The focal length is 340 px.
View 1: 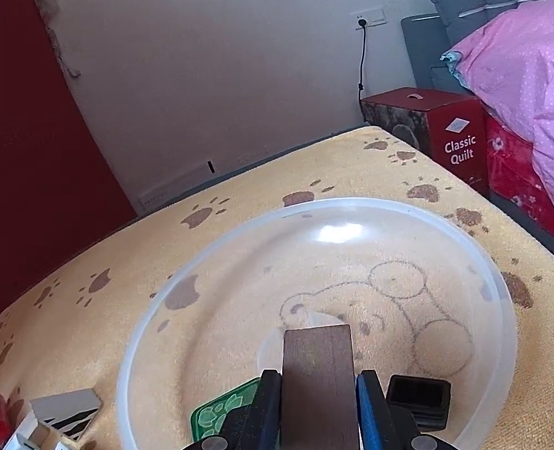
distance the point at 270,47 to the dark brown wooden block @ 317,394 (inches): 62.2
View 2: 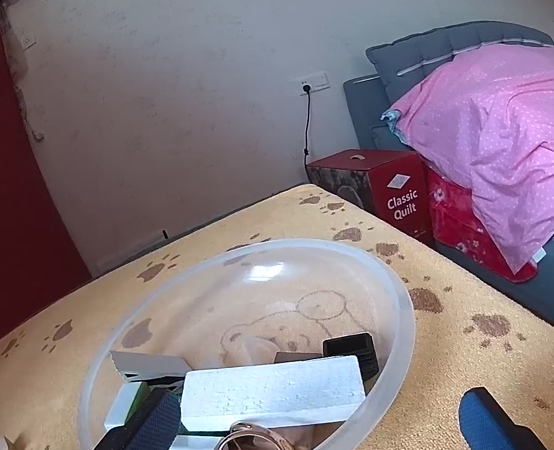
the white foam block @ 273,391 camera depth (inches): 5.7
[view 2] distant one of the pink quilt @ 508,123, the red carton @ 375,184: red carton
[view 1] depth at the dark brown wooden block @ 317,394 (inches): 4.0
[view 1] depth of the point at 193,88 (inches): 57.4
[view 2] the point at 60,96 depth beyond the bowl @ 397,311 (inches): 46.6
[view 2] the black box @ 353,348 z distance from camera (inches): 6.5
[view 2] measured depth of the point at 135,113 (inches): 58.3
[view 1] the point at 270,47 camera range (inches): 55.9
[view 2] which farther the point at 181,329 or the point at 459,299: point at 181,329
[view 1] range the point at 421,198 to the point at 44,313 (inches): 19.1
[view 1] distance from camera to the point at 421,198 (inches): 10.8
